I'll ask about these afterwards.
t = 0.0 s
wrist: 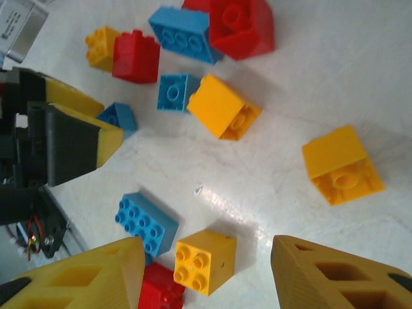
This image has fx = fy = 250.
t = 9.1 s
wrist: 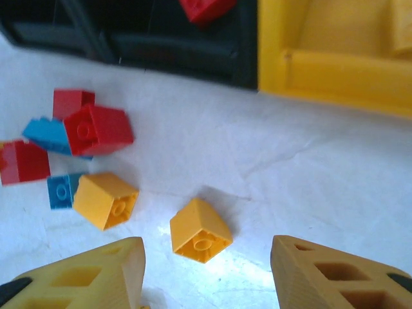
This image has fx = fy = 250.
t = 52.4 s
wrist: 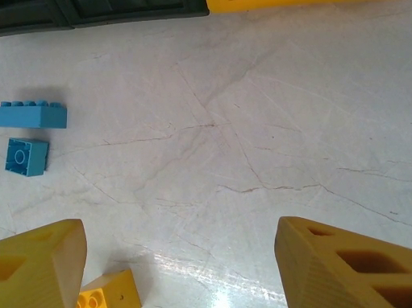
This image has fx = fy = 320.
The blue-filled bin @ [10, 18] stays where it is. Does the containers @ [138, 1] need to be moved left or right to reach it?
left
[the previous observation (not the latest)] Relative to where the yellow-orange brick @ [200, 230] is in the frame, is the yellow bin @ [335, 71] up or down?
up
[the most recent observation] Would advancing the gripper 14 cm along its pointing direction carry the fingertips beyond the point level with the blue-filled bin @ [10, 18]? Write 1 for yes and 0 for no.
0
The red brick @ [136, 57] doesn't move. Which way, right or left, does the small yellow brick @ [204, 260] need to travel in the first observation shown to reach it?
left
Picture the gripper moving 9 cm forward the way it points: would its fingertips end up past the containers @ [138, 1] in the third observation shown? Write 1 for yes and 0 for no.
0
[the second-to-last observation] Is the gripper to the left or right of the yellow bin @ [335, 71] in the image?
left
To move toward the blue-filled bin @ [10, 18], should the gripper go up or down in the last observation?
up
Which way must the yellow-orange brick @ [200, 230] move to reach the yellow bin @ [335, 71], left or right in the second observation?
right
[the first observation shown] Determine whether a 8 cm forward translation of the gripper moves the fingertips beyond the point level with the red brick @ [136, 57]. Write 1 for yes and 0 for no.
0
